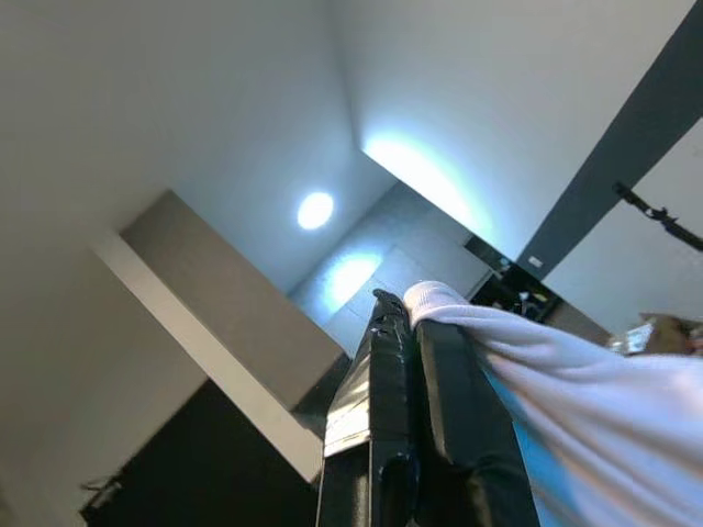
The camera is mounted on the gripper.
Estimate how far from the lens the spot at (680, 418) is.
Answer:
84 millimetres
Which of the spot at (441, 404) and the spot at (662, 376) is at the front, depth-wise?
Answer:
the spot at (441, 404)
From this vantage point, how far off is the spot at (568, 411)?
Answer:
89 millimetres
